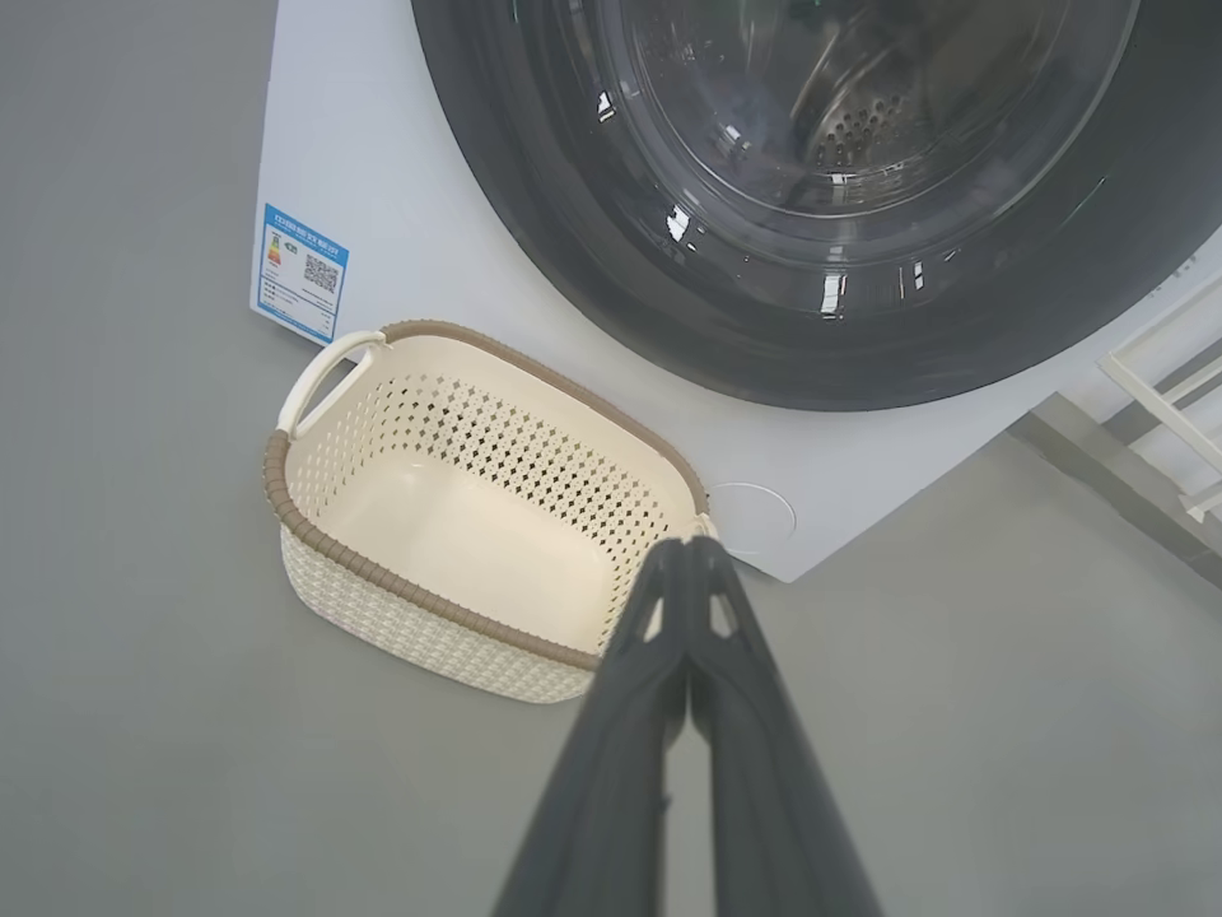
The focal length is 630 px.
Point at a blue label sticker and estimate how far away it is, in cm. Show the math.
Pixel: (304, 259)
Opposite edges: (260, 266), (343, 282)
Size in the image = sqrt((343 - 260)**2 + (282 - 266)**2) = 85 px
Actual size ~ 6.6 cm
Distance = focal length * actual size / size in the image = 630 * 6.6 / 85 = 48.9 cm
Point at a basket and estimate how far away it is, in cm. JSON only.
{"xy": [475, 494], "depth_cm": 54.1}
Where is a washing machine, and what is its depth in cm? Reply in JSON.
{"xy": [820, 218], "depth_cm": 41.7}
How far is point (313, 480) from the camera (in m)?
0.411
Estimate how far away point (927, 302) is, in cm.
40.2
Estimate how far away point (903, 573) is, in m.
0.828
